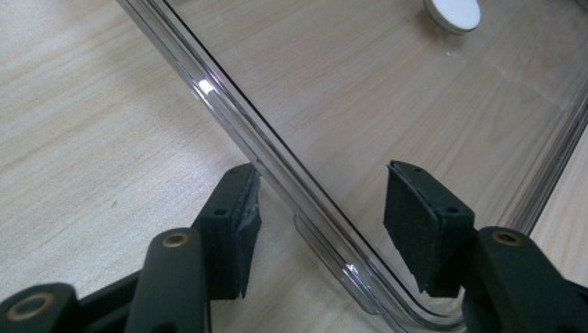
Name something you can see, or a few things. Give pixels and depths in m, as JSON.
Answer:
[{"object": "knob", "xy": [452, 13], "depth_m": 0.172}]

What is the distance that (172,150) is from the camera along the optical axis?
4.53 inches

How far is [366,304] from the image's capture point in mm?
113

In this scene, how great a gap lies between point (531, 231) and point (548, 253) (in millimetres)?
12

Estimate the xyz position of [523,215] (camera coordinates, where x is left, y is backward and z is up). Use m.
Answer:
(-0.114, -0.148, -0.024)

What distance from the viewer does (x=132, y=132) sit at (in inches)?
4.46

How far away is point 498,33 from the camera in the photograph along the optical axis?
19.8 cm

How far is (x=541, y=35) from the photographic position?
210 mm

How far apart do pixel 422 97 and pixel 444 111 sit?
0.014 meters

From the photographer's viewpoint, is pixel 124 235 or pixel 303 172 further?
pixel 303 172

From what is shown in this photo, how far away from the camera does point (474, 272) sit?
2.58 inches

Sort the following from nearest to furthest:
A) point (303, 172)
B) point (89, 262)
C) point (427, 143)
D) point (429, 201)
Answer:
point (429, 201)
point (89, 262)
point (303, 172)
point (427, 143)

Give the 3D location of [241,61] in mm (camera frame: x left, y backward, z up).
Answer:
(24, -137, 48)

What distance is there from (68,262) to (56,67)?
7.4 cm

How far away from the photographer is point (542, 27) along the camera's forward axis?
0.703 ft

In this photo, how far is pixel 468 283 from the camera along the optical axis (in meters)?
0.069

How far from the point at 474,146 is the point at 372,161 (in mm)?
63

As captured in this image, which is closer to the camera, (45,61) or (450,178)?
(45,61)
